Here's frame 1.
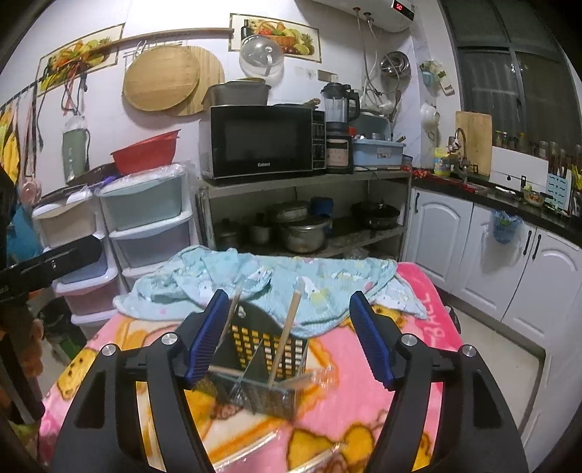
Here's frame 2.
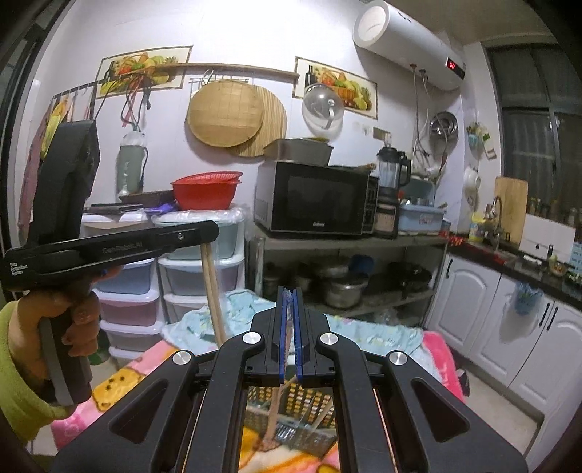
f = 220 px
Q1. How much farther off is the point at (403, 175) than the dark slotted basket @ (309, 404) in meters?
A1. 0.669 meters.

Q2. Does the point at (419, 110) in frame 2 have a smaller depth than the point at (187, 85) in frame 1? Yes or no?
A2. No.

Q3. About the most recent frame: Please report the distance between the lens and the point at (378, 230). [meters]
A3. 0.992 meters.

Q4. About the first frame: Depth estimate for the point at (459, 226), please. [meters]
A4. 0.985 meters.

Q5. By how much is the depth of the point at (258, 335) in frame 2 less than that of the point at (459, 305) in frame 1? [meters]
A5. 0.974 meters.

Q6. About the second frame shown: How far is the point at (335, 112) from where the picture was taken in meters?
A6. 1.036 meters.

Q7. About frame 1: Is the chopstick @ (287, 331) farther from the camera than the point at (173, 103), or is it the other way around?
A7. The point at (173, 103).

